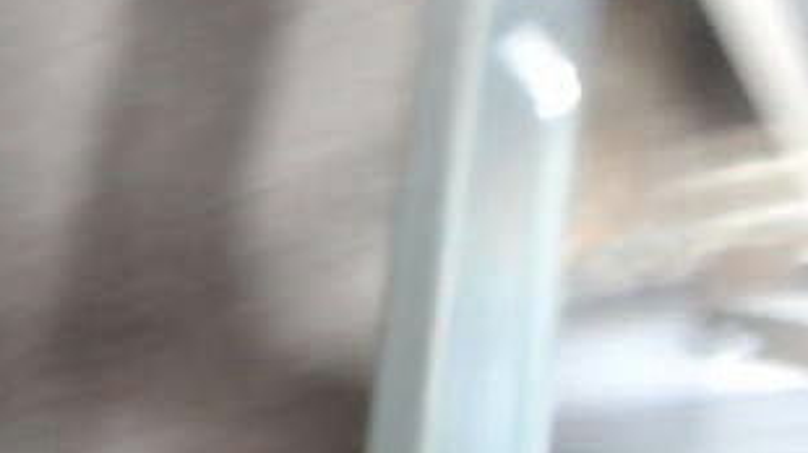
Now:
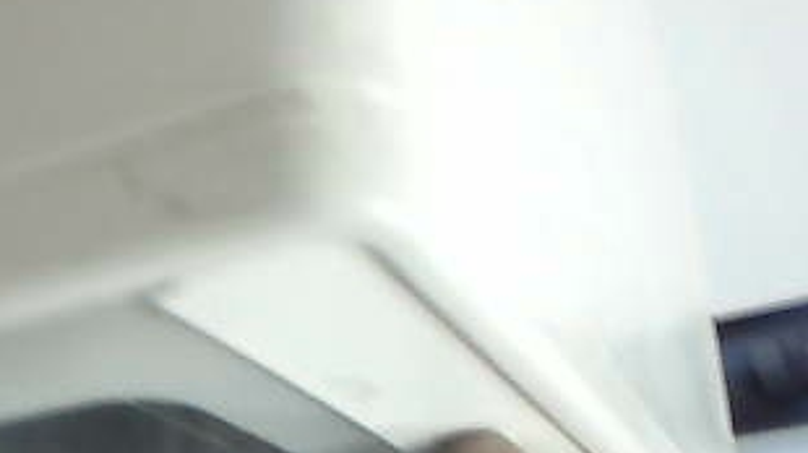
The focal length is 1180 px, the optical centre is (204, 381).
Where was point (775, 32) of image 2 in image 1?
out of view
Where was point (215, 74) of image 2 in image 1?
out of view
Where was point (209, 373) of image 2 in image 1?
out of view
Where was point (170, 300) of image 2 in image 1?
out of view
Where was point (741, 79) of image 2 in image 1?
out of view
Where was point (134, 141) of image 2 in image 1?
out of view
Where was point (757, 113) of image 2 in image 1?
out of view
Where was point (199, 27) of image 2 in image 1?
out of view
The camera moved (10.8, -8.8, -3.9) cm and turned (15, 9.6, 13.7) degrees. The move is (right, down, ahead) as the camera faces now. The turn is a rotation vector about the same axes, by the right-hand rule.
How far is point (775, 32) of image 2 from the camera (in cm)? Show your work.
Match in image 1: out of view, so can't triangulate
Depth by eye ≈ 96.7 cm
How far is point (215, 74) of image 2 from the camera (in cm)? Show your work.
Match in image 1: out of view, so can't triangulate
Depth by eye ≈ 11.1 cm
